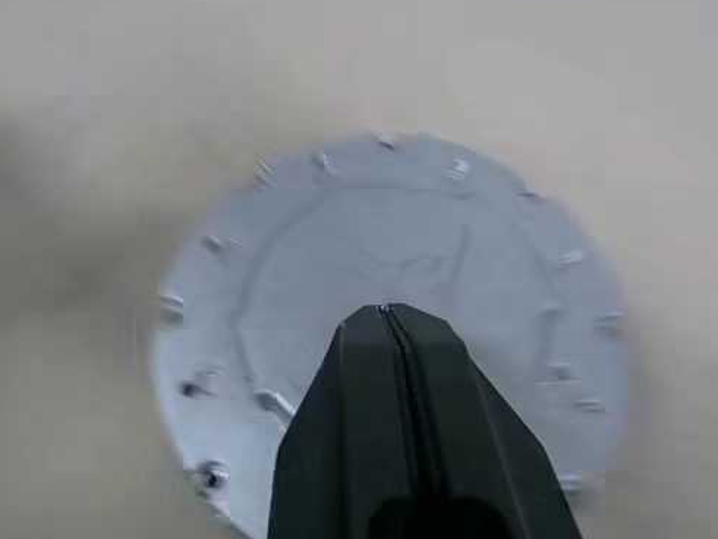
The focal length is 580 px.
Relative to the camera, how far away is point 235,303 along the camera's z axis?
10.7cm

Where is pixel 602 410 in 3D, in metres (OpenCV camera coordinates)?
(0.044, 0.026, 0.107)

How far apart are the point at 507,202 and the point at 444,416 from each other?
69 millimetres

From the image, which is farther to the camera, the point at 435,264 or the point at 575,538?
the point at 435,264

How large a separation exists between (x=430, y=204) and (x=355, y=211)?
0.01m

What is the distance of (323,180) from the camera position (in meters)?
0.12

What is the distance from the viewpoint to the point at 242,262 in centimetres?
11.1

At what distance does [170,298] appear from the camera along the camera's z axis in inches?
4.29

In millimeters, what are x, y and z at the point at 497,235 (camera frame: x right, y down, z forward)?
(28, -7, 119)

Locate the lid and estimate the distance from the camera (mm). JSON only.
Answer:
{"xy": [368, 238], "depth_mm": 116}

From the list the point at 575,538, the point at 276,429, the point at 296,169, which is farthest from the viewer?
the point at 296,169

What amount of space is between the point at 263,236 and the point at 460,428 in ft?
0.21

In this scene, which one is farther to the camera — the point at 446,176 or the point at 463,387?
the point at 446,176

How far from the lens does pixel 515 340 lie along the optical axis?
0.11 meters

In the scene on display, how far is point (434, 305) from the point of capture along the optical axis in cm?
11.0

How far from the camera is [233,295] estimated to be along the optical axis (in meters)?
0.11

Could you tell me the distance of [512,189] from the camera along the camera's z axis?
12.4cm
